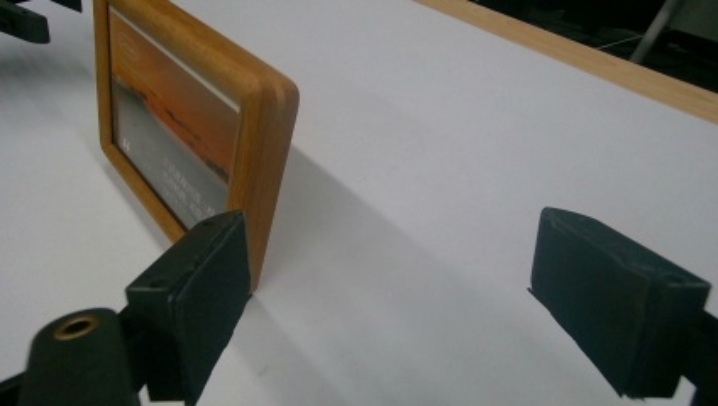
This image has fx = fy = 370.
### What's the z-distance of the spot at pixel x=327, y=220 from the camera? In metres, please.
0.241 m

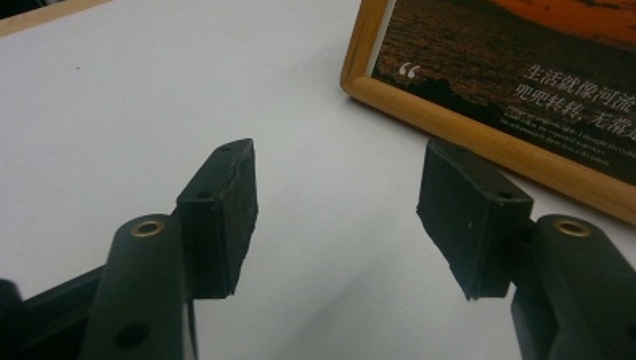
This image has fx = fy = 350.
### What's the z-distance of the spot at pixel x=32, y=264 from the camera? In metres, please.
0.153 m

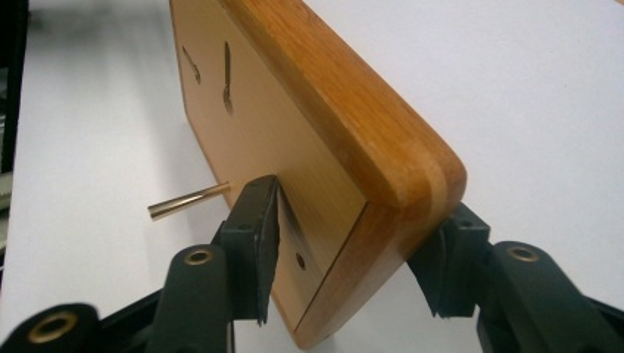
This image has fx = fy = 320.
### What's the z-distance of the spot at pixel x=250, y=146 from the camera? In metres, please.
0.110 m

